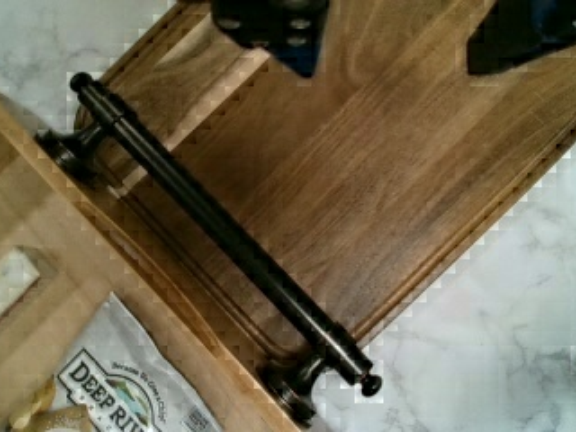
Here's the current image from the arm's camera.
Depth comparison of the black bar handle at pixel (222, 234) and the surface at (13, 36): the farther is the surface at (13, 36).
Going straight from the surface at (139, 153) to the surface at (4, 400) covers 216mm.
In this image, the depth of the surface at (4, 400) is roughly 420mm.
